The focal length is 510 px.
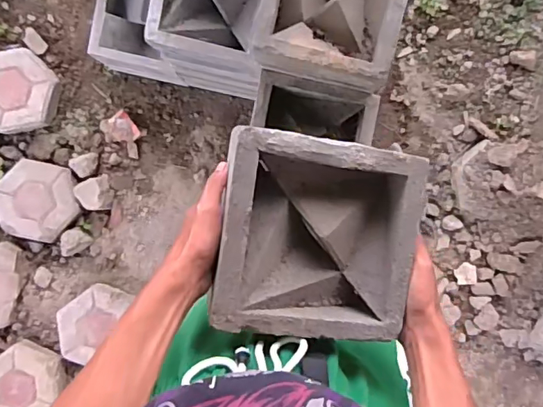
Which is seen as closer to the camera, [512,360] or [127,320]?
[127,320]

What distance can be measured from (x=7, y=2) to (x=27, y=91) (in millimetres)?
252

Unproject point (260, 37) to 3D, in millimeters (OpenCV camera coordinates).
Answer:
(-13, -227, 702)

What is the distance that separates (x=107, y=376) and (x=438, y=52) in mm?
1204

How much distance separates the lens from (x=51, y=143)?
136.8 centimetres

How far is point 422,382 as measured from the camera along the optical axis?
0.499 metres

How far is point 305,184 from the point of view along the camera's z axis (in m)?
0.530

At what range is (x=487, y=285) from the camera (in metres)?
1.369

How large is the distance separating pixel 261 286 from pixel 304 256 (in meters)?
0.060

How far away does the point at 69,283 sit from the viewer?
137.1 cm

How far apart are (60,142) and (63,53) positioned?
232 mm

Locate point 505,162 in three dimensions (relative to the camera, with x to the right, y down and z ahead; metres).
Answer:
(0.600, -0.105, 1.263)

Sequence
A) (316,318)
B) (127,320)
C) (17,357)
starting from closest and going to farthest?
(127,320) → (316,318) → (17,357)

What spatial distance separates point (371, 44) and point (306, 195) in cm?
33.4

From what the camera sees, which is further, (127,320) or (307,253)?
(307,253)

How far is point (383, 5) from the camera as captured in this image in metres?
0.724

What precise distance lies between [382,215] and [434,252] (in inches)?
36.03

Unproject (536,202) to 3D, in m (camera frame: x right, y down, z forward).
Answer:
(0.676, -0.004, 1.248)

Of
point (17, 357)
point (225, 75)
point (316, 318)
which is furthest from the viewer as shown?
point (17, 357)

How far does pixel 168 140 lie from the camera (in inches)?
54.58

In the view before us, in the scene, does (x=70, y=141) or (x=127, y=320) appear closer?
(x=127, y=320)

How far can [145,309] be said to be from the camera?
46.6 centimetres

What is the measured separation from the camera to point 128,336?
0.454 metres
